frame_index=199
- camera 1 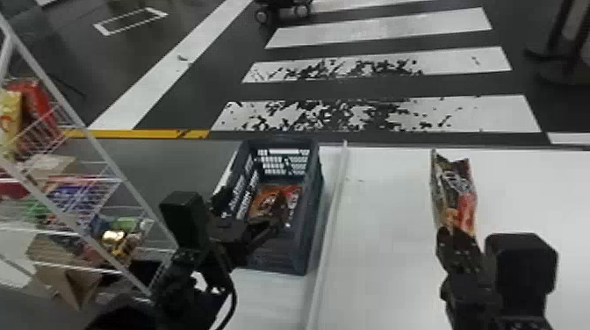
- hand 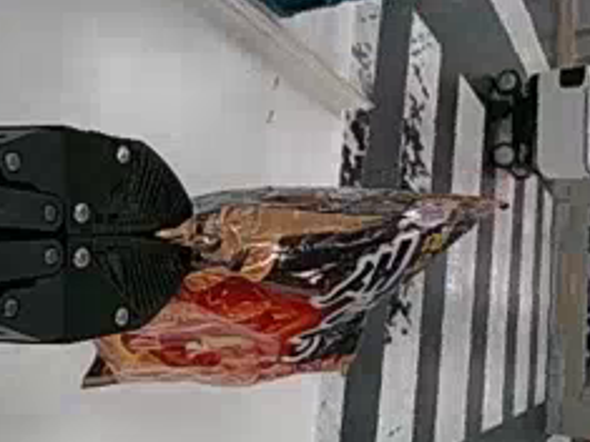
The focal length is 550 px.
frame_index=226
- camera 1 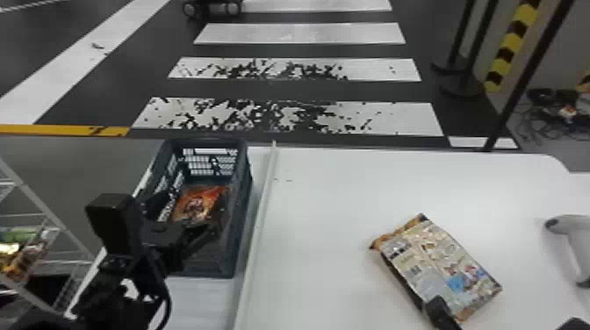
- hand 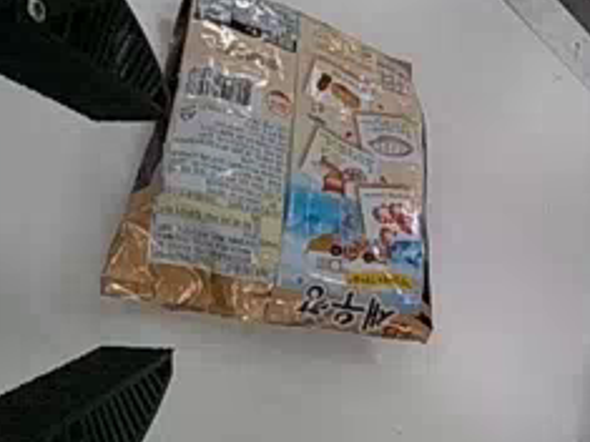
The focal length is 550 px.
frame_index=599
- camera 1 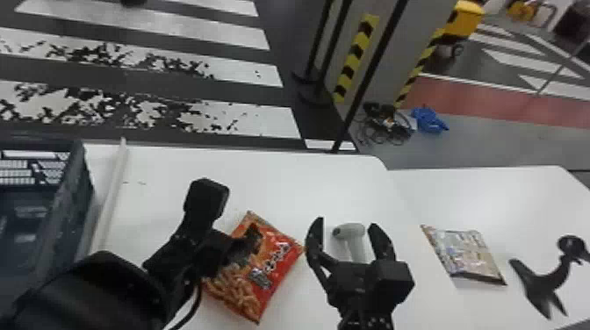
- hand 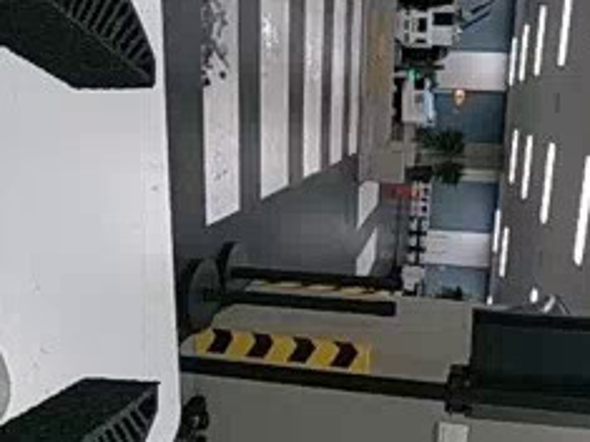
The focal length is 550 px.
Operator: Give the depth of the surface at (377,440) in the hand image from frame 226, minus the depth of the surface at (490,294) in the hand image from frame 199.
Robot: -3.53 m
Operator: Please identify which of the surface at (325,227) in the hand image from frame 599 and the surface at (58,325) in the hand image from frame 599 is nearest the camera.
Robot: the surface at (58,325) in the hand image from frame 599
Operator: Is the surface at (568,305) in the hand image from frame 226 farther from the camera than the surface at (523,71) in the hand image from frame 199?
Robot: no
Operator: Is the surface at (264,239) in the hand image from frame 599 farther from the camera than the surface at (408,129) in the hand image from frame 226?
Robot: yes
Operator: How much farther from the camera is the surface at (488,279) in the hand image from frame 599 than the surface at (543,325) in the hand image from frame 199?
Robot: 8.75 m
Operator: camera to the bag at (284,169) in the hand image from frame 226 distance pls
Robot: 0.29 m
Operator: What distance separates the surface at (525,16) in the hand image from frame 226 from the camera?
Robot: 2.21 m
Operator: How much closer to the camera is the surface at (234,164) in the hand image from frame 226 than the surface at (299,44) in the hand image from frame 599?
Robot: 3.50 m
